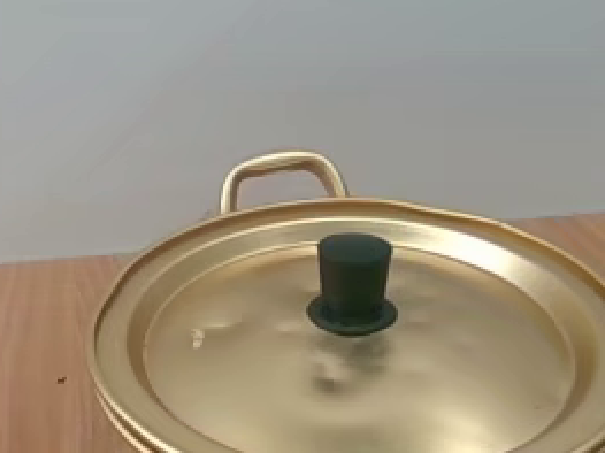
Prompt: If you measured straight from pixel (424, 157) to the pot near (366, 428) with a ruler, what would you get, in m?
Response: 0.272m

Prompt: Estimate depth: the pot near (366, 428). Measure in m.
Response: 0.240m

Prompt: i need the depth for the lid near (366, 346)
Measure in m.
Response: 0.269m

